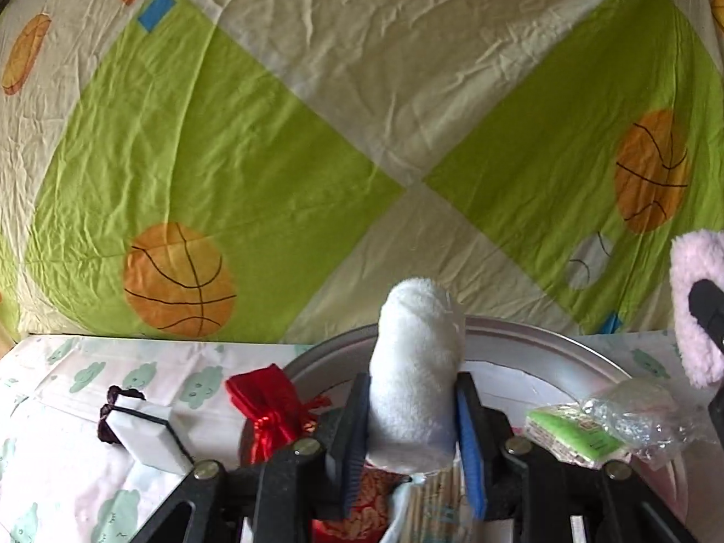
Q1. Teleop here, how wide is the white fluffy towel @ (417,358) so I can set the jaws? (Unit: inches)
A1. 1.2 in

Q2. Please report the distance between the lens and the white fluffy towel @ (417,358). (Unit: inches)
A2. 4.5 in

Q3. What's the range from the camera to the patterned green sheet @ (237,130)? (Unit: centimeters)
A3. 23.2 cm

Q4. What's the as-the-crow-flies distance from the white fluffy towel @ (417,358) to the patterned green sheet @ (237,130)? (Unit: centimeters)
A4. 25.2 cm

